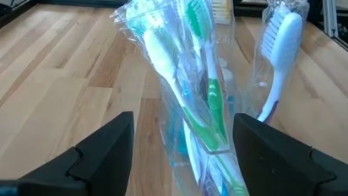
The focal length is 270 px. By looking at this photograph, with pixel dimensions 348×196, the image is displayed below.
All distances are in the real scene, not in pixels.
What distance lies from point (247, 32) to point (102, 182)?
534mm

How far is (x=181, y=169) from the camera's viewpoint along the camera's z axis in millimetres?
270

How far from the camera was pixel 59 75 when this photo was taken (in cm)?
38.3

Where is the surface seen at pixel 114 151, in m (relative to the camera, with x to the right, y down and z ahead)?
(-0.017, 0.015, 0.076)

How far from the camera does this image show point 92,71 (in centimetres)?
39.7

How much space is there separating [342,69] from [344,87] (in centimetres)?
5.6

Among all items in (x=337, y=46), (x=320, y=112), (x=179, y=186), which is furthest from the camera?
(x=337, y=46)

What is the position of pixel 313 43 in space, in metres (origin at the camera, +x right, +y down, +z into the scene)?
(0.265, -0.104, 0.527)

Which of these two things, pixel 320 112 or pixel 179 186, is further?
pixel 320 112

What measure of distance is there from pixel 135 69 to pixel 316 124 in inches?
9.88

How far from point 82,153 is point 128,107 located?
269mm

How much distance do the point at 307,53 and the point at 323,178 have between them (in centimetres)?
48.2

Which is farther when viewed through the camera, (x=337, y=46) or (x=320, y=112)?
(x=337, y=46)

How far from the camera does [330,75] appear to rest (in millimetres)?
431

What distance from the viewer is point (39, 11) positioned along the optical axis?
589 millimetres

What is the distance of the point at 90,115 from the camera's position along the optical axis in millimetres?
323

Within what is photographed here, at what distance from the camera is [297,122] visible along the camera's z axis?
0.338 meters

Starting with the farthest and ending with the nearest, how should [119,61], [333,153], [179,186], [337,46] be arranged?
1. [337,46]
2. [119,61]
3. [333,153]
4. [179,186]

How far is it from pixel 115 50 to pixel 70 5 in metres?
0.277

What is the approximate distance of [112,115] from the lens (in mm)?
326

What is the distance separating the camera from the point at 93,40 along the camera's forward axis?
479 millimetres

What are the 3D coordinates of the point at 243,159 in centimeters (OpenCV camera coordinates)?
(2.4, 2.2, 9.8)

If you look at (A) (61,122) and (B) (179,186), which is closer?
(B) (179,186)
